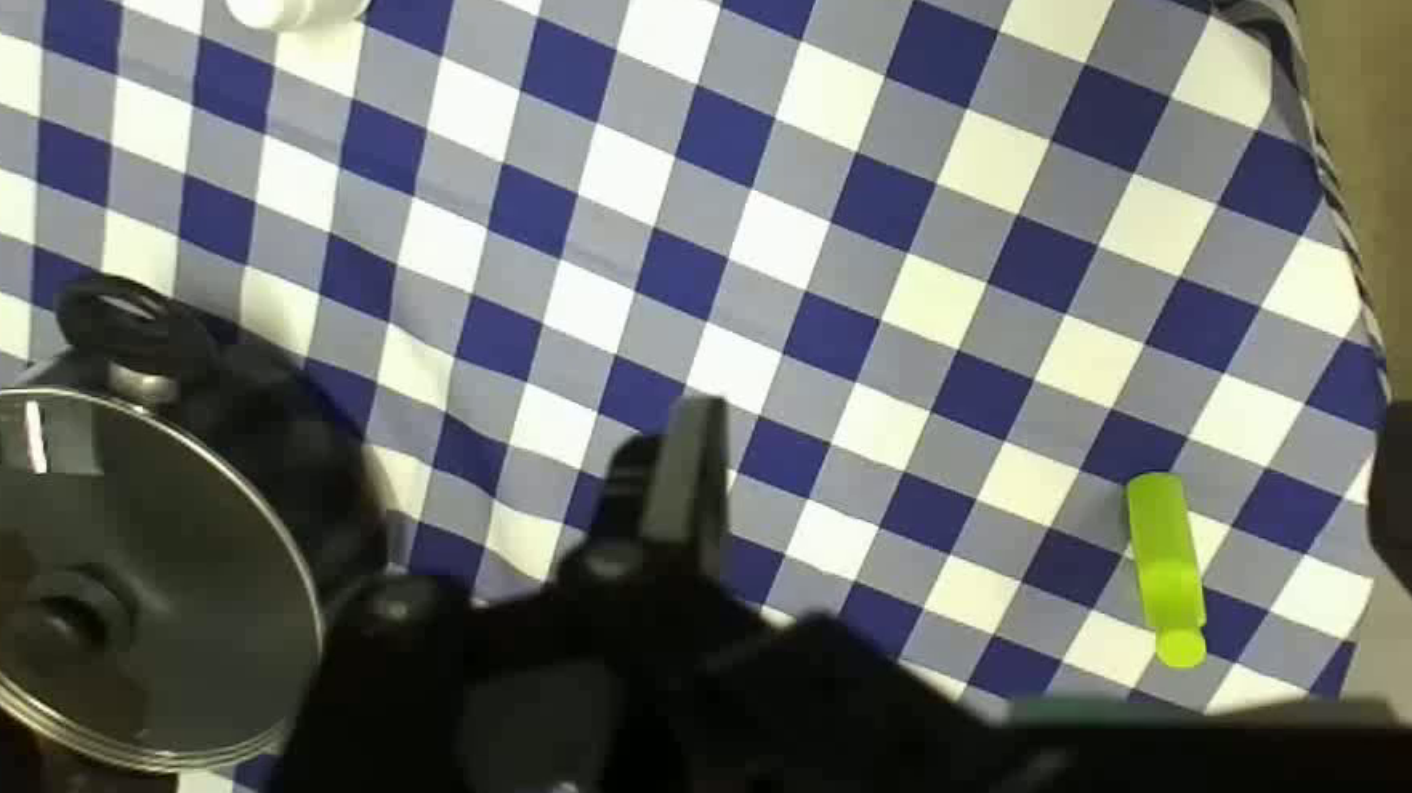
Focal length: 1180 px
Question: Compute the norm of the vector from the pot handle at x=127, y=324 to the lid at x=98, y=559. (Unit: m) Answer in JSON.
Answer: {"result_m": 0.133}

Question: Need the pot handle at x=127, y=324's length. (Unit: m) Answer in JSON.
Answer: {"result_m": 0.078}

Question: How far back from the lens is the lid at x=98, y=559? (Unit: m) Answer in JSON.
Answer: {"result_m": 0.609}

